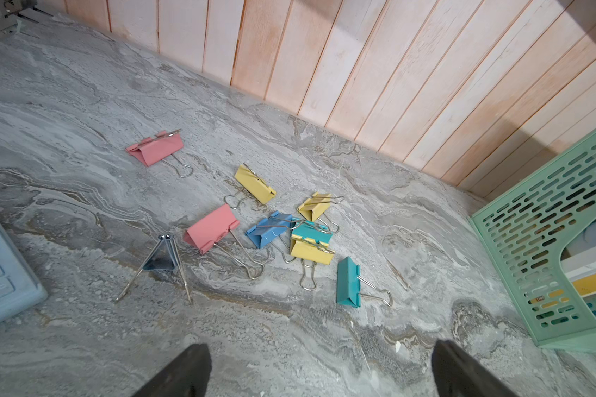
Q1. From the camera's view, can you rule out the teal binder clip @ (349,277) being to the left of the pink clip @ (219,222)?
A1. yes

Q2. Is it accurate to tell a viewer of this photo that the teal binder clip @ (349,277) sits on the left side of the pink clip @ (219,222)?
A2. no

